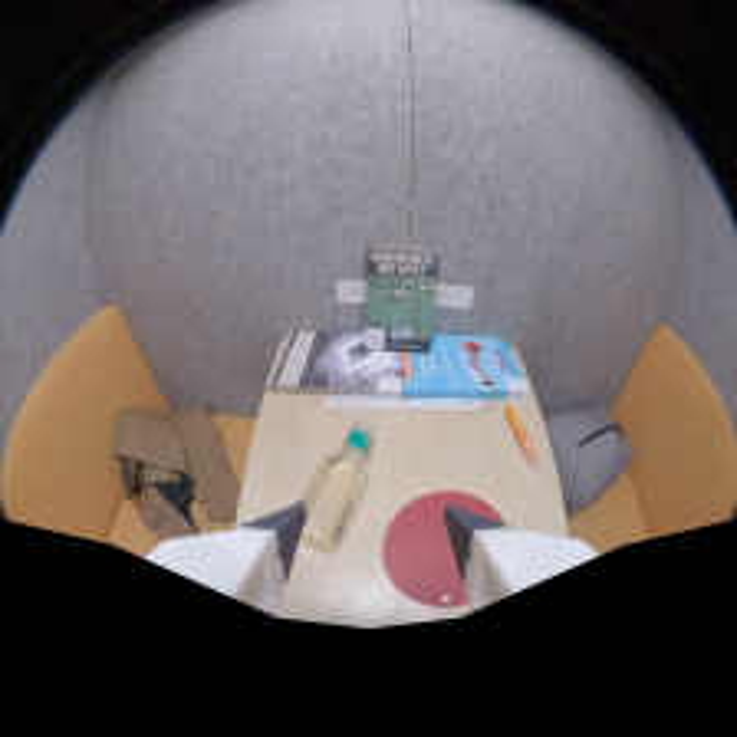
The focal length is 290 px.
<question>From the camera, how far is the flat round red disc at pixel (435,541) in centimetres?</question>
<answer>33.1 centimeters</answer>
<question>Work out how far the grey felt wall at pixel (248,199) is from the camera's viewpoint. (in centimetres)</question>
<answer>46.9 centimeters</answer>
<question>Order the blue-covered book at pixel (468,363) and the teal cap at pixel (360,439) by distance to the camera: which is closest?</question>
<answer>the teal cap</answer>
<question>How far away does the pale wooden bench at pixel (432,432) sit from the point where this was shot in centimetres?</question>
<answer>47.9 centimeters</answer>
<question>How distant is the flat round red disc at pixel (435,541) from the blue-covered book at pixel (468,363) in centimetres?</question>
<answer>36.4 centimeters</answer>
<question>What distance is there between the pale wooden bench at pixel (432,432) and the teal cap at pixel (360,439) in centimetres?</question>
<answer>13.1 centimeters</answer>
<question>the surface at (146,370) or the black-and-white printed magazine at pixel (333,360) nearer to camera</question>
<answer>the black-and-white printed magazine at pixel (333,360)</answer>
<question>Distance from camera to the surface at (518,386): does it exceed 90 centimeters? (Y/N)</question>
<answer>N</answer>
